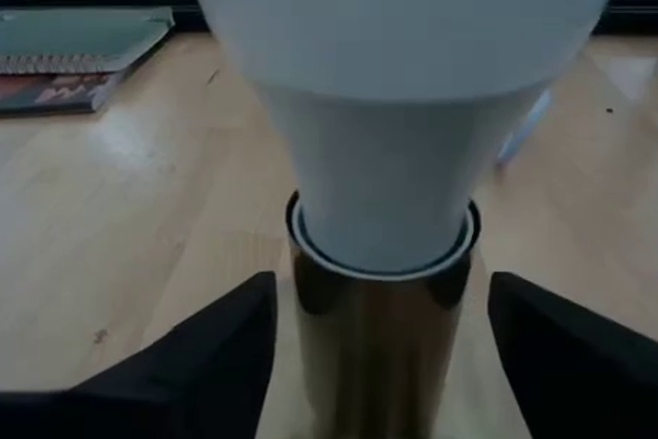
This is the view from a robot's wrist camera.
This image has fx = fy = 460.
<question>to reach the socket tube located at 379,326 the gripper should move how much each direction in its frame
Reply in plain English.</question>
<answer>The fingertips need to go 0.002 meters left, 0.000 meters down and 0.015 meters back.</answer>
